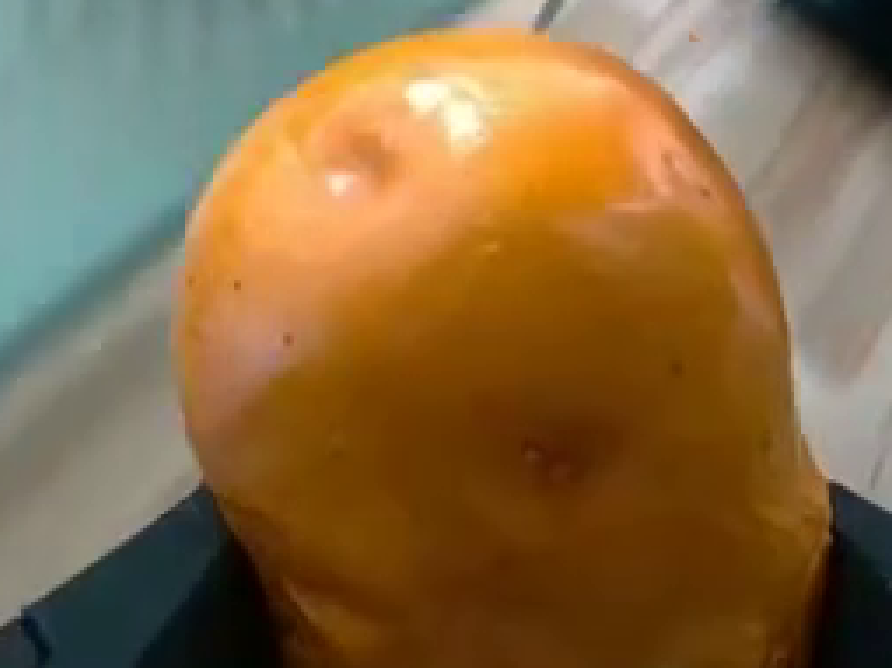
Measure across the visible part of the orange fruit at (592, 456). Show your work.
Physical size ~ 4.4 cm
Edge pixels: (238, 541), (796, 408)
Apparent size = sqrt((796 - 238)**2 + (541 - 408)**2) = 574 px
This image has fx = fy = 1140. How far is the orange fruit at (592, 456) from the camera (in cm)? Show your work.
Depth = focal length * physical size / apparent size = 1140 * 4.4 / 574 = 8.7 cm
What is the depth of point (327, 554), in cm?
8.5
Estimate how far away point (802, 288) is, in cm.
48.2
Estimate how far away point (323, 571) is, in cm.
8.6
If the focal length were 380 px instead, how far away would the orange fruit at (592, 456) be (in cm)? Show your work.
Depth = focal length * physical size / apparent size = 380 * 4.4 / 574 = 2.9 cm
